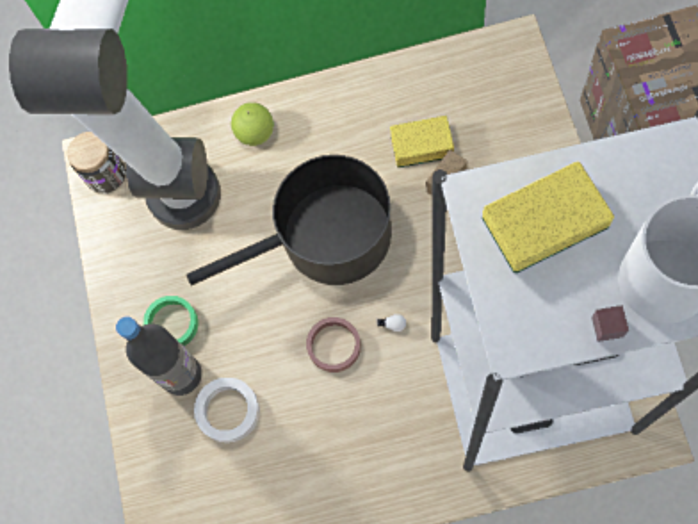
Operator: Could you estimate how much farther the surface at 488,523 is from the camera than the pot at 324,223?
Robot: About 0.60m
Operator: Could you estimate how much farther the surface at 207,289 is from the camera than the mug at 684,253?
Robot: About 0.72m
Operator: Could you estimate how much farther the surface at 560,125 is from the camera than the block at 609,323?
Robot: About 0.81m
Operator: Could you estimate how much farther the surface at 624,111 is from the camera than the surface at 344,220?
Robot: About 0.64m
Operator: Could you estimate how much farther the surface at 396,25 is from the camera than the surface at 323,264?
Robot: About 0.69m
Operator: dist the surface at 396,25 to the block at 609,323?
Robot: About 1.46m
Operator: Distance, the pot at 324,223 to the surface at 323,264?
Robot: About 0.16m
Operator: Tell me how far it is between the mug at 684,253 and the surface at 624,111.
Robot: About 1.46m
